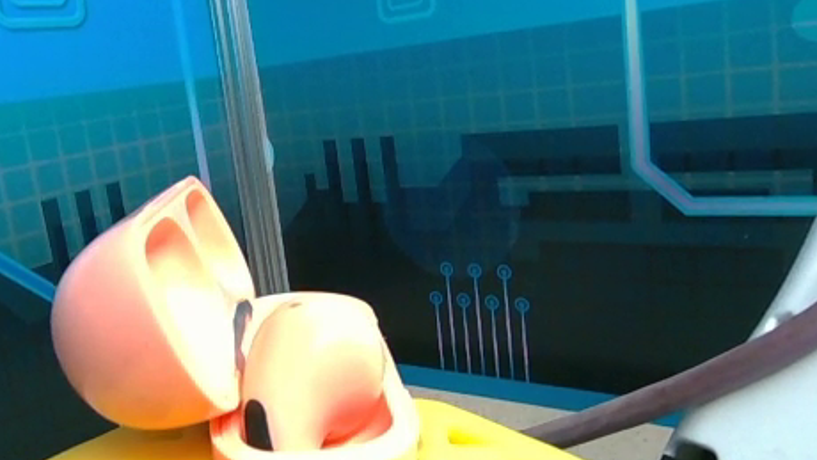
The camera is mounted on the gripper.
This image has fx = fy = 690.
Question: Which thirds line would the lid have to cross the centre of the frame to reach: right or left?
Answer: right

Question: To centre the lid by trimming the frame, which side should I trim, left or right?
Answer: right

